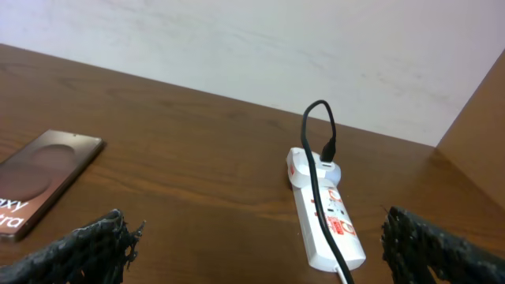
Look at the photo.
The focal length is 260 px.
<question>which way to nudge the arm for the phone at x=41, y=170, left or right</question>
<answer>Measured against the claw, the phone at x=41, y=170 lies left.</answer>
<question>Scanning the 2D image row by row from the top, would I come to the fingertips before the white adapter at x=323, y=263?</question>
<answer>Yes.</answer>
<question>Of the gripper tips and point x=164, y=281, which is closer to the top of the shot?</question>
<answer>The gripper tips are nearer the top of the shot than point x=164, y=281.</answer>
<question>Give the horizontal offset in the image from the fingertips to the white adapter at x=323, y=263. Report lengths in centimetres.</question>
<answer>Centering the tool tip on the white adapter at x=323, y=263 calls for a sideways translation of 8 centimetres to the right.</answer>
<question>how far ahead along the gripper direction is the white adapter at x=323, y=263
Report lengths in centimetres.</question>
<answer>Moving straight along its axis, the tool tip reaches the level of the white adapter at x=323, y=263 after 12 centimetres.</answer>
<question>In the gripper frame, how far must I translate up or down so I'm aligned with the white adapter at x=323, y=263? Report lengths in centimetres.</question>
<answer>The gripper's vertical error to the white adapter at x=323, y=263, expressed in its own frame, is 16 centimetres down.</answer>
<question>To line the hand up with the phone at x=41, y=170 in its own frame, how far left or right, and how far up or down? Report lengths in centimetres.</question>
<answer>Aligning the claw with the phone at x=41, y=170 in the gripper's own frame takes 24 centimetres to the left and 8 centimetres down.</answer>
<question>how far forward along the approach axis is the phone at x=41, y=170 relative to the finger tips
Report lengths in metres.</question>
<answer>The remaining forward travel before the fingers are even with the phone at x=41, y=170 is 0.17 metres.</answer>
